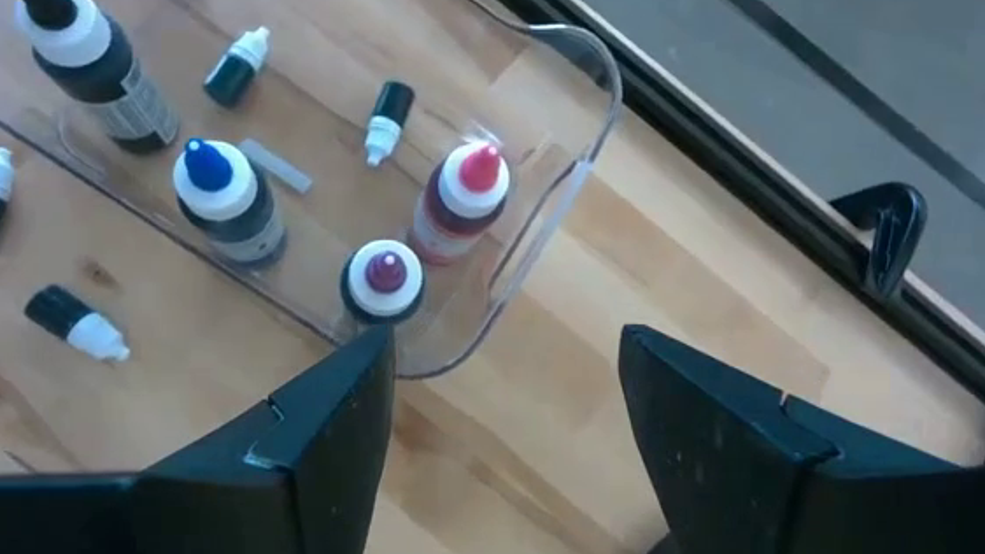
left or right the small dark food coloring bottle at (86, 58): left
tool tip to the small dark food coloring bottle at (86, 58) along axis (inches): 5.5
EE-frame vertical error the small dark food coloring bottle at (86, 58) (inches; positive means up): 2.0
